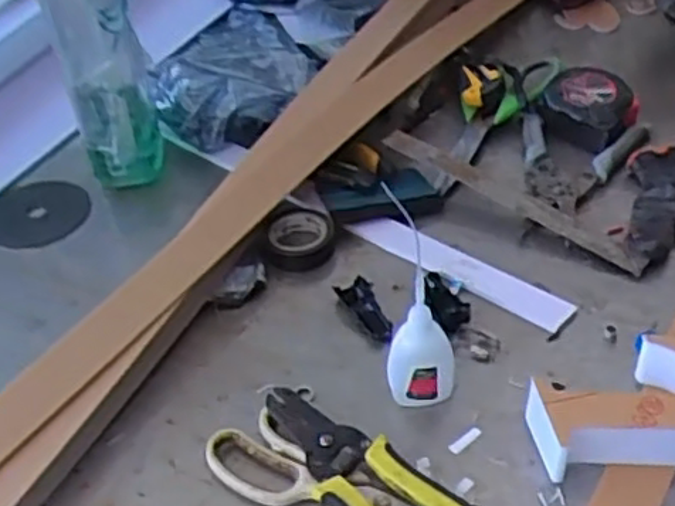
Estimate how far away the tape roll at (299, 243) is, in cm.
71.1
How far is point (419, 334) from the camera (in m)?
0.56
